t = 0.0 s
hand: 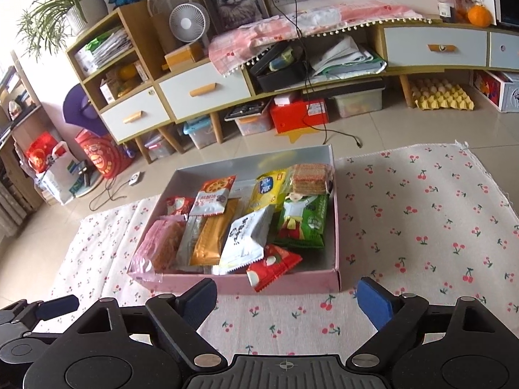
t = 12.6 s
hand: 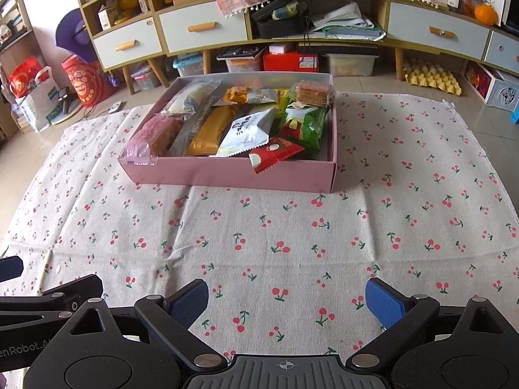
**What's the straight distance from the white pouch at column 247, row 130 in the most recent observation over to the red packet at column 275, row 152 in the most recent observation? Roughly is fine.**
That's roughly 5 cm.

